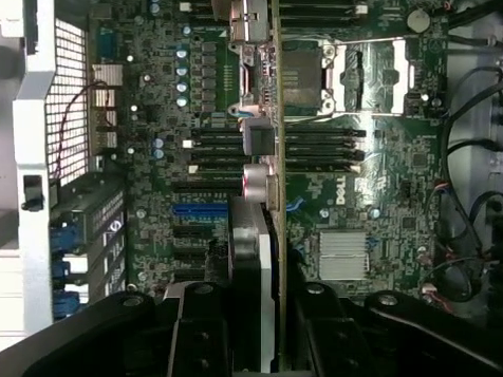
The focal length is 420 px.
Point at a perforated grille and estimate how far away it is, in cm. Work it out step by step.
Location: (64, 128)
Edge pixels: (65, 22), (67, 182)
Apparent size = √((67 − 65)² + (182 − 22)²) = 160 px
True size ≈ 11.0 cm
Depth = focal length × true size ÷ apparent size = 420 × 11.0 ÷ 160 = 28.9 cm
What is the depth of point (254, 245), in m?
0.12
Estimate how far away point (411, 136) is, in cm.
37.1
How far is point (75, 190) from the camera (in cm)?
29.9
